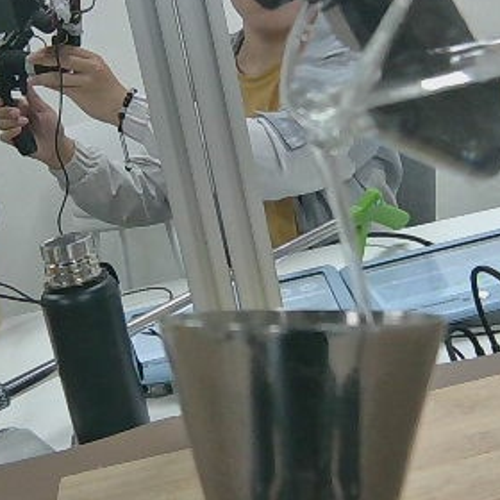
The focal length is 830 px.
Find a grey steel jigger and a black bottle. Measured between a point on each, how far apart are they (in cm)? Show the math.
Grey steel jigger: pixel (300, 402), depth ~ 11.6 cm
Black bottle: pixel (83, 308), depth ~ 72.6 cm
Offset in the image plane ~ 16.0 cm
Depth offset = 72.6 - 11.6 = 61.0 cm
Straight-line distance = sqrt(offset in the image plane**2 + depth offset**2) = sqrt(16.0**2 + 61.0**2) = 63.1 cm
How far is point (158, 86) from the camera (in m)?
0.549
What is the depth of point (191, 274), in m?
0.575
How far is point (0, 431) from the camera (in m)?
0.845
